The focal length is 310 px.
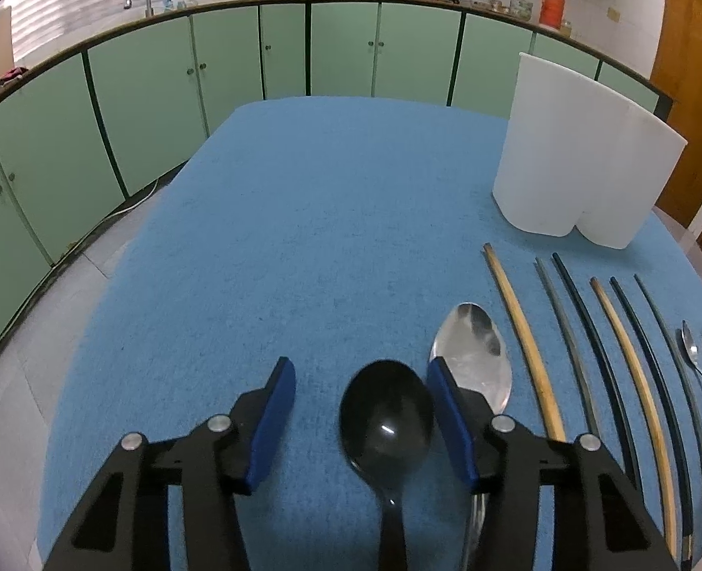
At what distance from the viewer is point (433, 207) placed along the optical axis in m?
0.21

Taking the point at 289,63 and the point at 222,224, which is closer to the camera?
the point at 222,224

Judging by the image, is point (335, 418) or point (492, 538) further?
point (335, 418)

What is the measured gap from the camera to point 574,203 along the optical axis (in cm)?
17.9

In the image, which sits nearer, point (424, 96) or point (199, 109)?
point (199, 109)

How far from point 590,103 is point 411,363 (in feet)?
0.60

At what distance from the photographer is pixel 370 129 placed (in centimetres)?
30.8

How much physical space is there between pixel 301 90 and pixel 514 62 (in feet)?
4.35

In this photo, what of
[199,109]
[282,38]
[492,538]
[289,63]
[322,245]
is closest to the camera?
[492,538]

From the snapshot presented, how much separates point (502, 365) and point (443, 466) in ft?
0.17

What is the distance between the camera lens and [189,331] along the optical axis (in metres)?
0.14

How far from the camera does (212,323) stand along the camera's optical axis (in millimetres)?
147

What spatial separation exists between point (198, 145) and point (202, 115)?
151 mm

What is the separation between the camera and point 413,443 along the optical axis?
0.10 metres

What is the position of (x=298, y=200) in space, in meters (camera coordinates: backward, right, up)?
(-0.214, -0.038, 0.060)

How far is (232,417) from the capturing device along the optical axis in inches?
3.20

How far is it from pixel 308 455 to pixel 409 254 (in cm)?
12.3

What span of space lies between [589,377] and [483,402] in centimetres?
9.5

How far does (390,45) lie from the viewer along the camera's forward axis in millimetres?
1366

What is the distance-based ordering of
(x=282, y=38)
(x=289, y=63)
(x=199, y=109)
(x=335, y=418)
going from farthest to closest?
(x=289, y=63) → (x=282, y=38) → (x=199, y=109) → (x=335, y=418)

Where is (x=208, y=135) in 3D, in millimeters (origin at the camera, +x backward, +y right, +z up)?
(-1276, -700, 728)

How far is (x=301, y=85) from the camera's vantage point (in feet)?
5.68

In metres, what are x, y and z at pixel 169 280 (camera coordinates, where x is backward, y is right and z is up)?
(-0.164, -0.109, 0.003)
